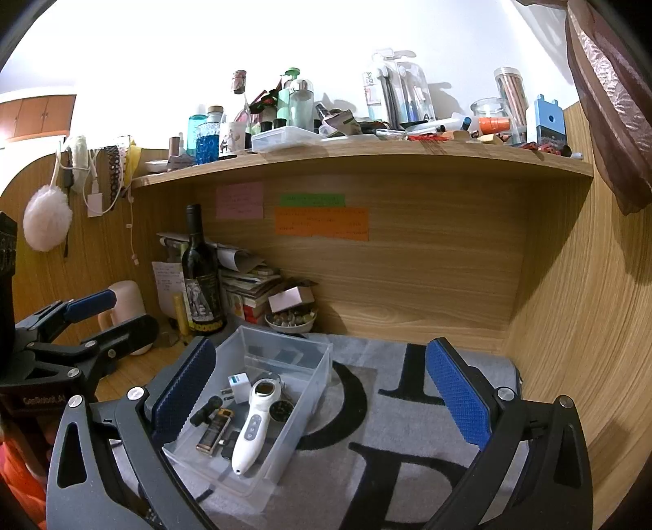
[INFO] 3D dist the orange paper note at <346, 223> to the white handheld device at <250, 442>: 0.414 m
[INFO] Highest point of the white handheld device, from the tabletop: 0.041 m
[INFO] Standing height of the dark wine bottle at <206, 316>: 0.269 m
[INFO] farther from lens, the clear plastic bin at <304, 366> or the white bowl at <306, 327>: The white bowl
